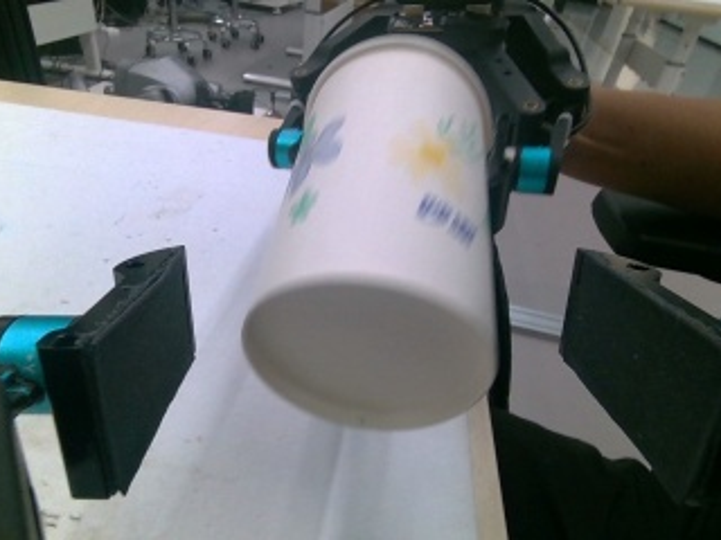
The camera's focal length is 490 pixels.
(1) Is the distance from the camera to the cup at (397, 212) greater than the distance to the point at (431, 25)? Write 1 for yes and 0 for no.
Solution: 0
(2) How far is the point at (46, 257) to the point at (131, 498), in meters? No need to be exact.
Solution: Roughly 0.18 m.
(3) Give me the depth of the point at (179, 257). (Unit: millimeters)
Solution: Roughly 96 mm from the viewpoint.
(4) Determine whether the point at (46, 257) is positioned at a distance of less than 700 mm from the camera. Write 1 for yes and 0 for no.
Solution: 1
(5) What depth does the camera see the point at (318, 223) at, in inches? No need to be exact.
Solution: That's 4 in.
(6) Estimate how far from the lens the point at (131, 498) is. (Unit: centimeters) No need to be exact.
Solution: That's 18 cm.
